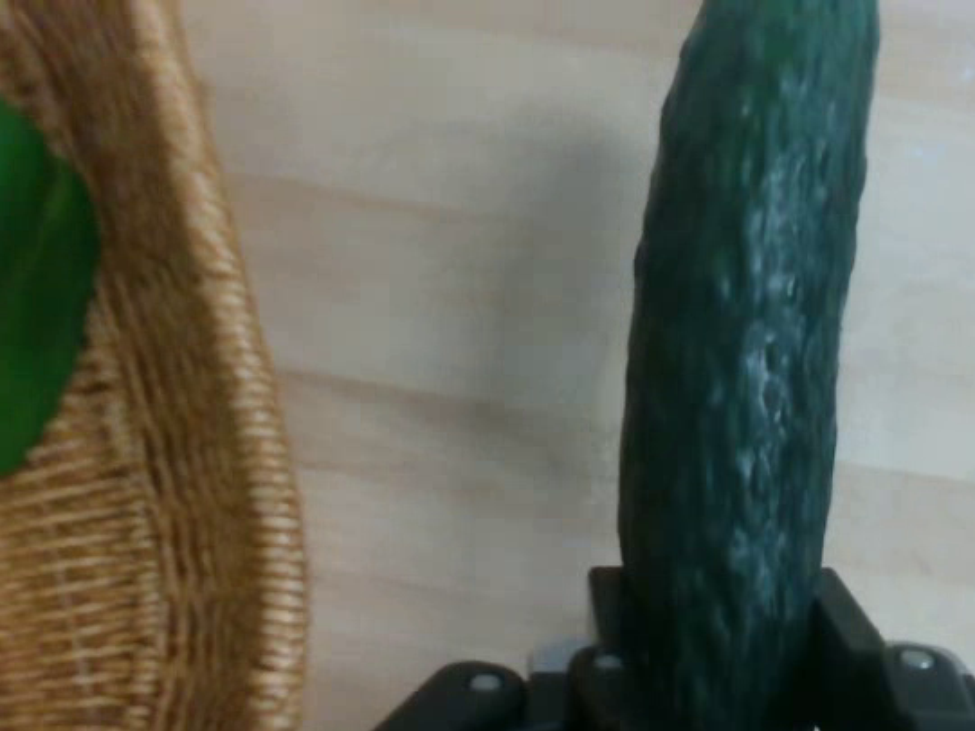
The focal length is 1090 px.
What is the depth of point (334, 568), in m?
0.27
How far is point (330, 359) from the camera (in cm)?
27.5
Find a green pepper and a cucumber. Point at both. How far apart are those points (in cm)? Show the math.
Green pepper: pixel (15, 290), depth: about 22.9 cm
Cucumber: pixel (745, 377), depth: about 15.3 cm
Offset in the image plane: about 13.9 cm
Depth offset = 22.9 - 15.3 = 7.6 cm
Distance = sqrt(offset in the image plane^2 + depth offset^2) = sqrt(13.9^2 + 7.6^2) = 15.8 cm
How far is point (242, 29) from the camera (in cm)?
28.2
